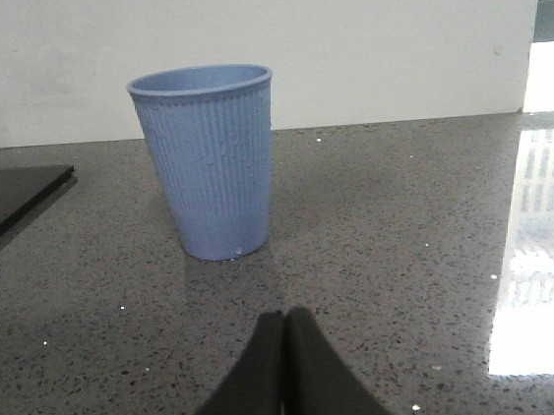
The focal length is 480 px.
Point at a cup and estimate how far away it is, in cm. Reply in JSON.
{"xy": [211, 161], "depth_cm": 26.2}
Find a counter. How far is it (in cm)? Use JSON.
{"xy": [412, 235], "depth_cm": 31.4}
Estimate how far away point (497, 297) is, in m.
0.249
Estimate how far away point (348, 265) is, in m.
0.287
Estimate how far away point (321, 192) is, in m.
0.392
